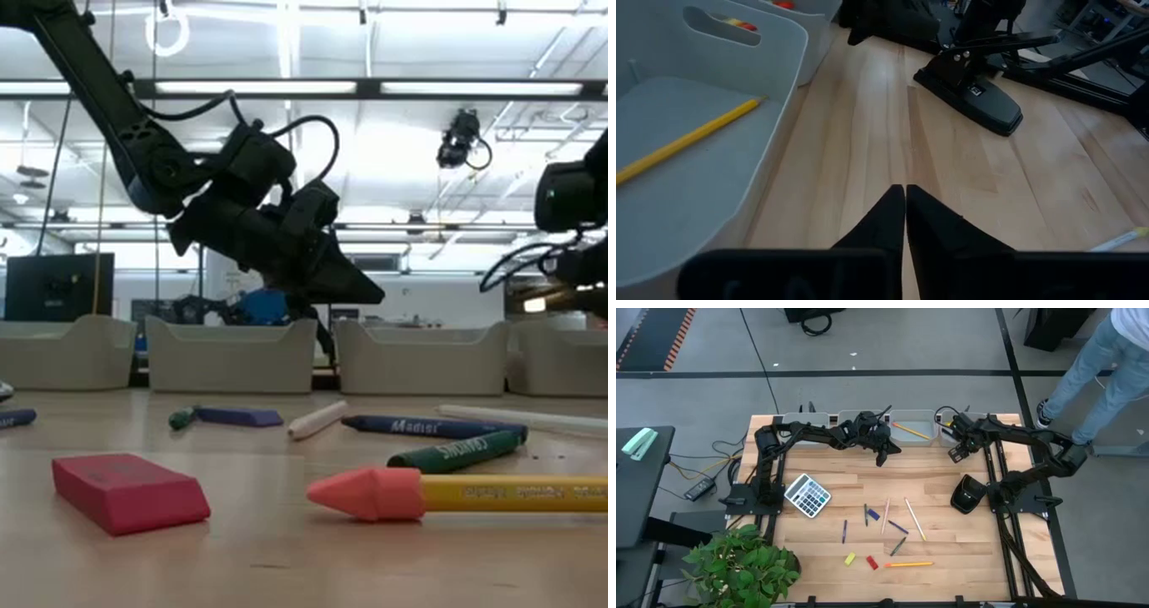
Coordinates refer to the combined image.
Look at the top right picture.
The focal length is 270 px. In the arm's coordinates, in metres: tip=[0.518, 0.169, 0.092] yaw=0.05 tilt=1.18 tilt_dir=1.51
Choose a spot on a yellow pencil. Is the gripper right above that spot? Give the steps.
Yellow pencil: at (687, 143)
Where the gripper would land: (861, 287)
Gap right in the picture: about -0.137 m
Gap up in the picture: about 0.077 m
Picture right, in the arm's axes = (cos(yaw), sin(yaw)) = (cos(0.05), sin(0.05)) = (0.999, 0.050)
Picture up, in the arm's axes = (-sin(yaw), cos(yaw)) = (-0.050, 0.999)
Move = gap right * picture right + gap up * picture up = -0.137 * (0.999, 0.050) + 0.077 * (-0.050, 0.999) = (-0.141, 0.070) m
New position = tip + move = (0.518, 0.169) + (-0.141, 0.070) = (0.377, 0.239) m
Length of the move = sqrt((-0.141)^2 + 0.070^2) = 0.157 m
Lined up (within 0.02 m)? 0.157 >= 0.02, so no
